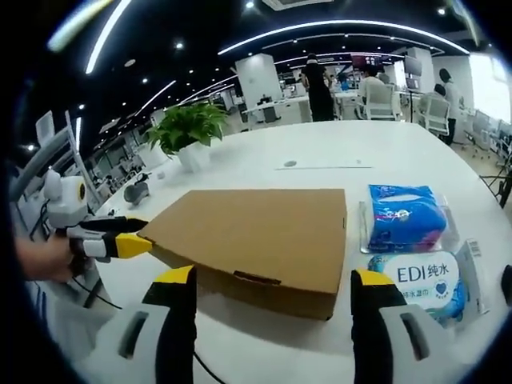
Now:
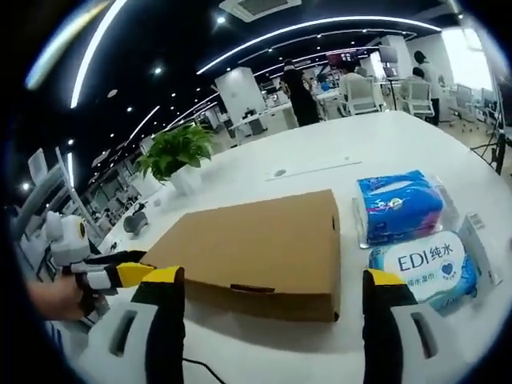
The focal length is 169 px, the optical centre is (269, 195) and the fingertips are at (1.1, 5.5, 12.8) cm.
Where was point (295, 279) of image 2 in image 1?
[301, 274]
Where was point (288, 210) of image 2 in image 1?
[300, 202]
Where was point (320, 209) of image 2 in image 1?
[332, 207]
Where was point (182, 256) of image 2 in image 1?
[184, 233]
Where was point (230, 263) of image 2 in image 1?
[235, 248]
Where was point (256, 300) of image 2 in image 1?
[257, 289]
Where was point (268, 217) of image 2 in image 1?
[279, 206]
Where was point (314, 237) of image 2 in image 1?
[324, 234]
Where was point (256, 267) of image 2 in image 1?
[262, 256]
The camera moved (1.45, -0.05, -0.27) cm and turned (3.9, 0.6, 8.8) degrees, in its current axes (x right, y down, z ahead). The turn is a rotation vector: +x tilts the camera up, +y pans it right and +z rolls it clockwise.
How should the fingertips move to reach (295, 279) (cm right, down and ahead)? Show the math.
Same point in image 1: (301, 274)
Lens distortion: too large to triangulate
Depth ≈ 12.2 cm
Right of the camera ≈ 2.1 cm
Down from the camera ≈ 6.8 cm
Offset = (right, down, depth) - fingertips = (2.1, 6.8, 12.2) - (1.1, 5.5, 12.8) = (1.0, 1.3, -0.6) cm
Would the fingertips close on that exact spot? maybe
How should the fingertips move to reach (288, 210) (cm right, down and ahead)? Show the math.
Same point in image 1: (300, 202)
Lens distortion: small
Corrected for the turn = (300, 202) rotated by (-3.9, -0.6, -8.8) degrees = (300, 209)
Parallax in x = 300 - 288 = 12 px
Pixels from centre = 300 - 269 = 31 px
Depth = (focal length × move right - pixels from centre × move ahead) / parallax = (169 × 1.45 - 31 × (-0.27)) / 12 = (245.05 - (-8.37)) / 12 = 253.42 / 12 = 21.1 cm
Right of the camera = (x - centre x) × depth / focal length = (288 - 269) × 21.1 / 169 = 2.4 cm
Down from the camera = (y - centre y) × depth / focal length = (210 - 195) × 21.1 / 169 = 1.9 cm
Offset = (right, down, depth) - fingertips = (2.4, 1.9, 21.1) - (1.1, 5.5, 12.8) = (1.3, -3.6, 8.3) cm
Would the fingertips close on that exact spot? no
